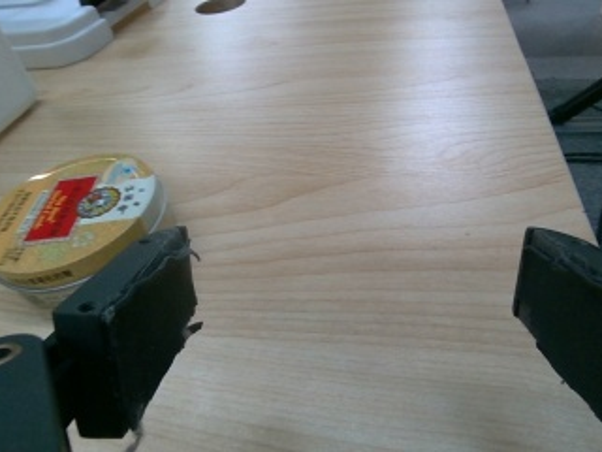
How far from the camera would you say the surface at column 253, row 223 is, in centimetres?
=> 17.5 centimetres
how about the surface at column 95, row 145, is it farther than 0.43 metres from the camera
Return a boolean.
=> false
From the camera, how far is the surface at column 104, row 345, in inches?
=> 2.5 inches
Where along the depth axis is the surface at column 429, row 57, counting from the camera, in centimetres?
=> 25.8 centimetres
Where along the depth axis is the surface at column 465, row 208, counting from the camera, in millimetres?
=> 162 millimetres
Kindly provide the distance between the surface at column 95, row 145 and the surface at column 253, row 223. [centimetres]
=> 12.7 centimetres
